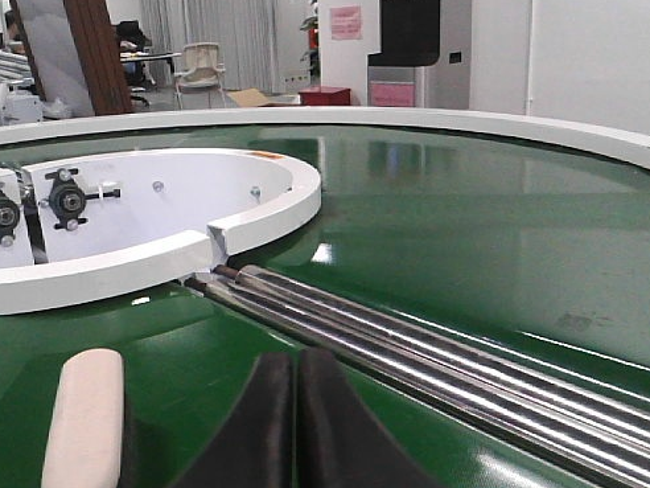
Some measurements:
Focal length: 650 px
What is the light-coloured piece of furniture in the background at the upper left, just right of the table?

It is a chair.

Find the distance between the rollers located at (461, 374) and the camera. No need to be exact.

Somewhere near 486 mm.

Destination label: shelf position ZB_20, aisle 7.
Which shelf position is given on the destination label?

The shelf position given is ZB_20.

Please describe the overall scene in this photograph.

The photograph shows a glossy green surface with a curved white rim, crossed diagonally by several shiny metal rods or tubes. A curved white structure with black fittings stands on the left, and dark gripper fingers extend from the bottom edge. An office-like area with a chair, a table and curtains is visible in the background.

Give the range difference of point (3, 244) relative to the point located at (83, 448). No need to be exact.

Around 715 mm deeper.

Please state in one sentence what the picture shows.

The picture shows a green surface with shiny metal rods and a curved white structure, viewed from behind dark gripper fingers, with a furnished room in the background.

